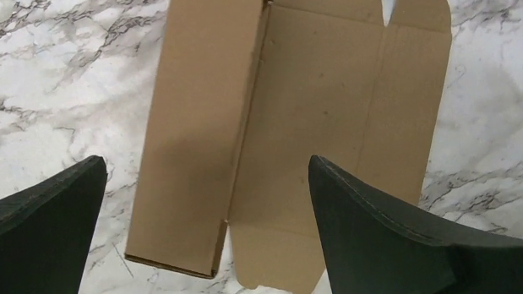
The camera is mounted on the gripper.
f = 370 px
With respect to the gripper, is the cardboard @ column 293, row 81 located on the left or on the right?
right
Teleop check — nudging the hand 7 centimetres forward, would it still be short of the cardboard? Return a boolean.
true
